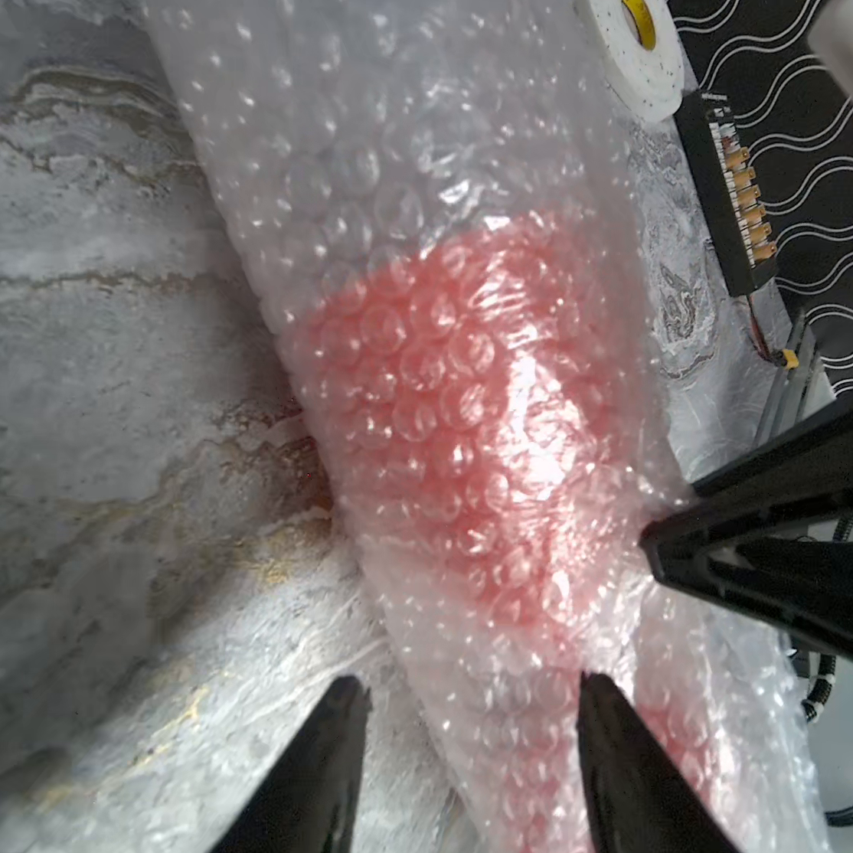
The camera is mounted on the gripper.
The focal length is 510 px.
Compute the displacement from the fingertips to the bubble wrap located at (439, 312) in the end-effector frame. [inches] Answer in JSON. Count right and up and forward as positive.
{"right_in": -0.4, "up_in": 2.2, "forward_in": 2.0}
